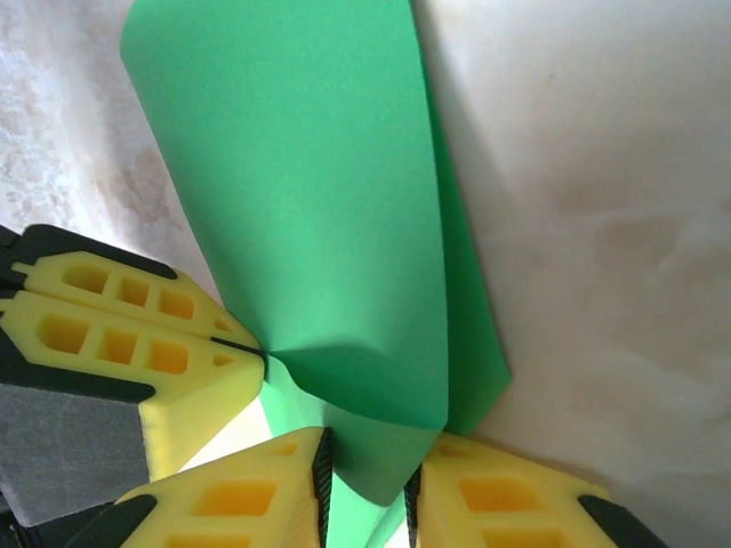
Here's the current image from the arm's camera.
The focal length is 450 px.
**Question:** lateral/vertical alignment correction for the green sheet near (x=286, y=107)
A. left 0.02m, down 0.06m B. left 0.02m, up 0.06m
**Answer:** B

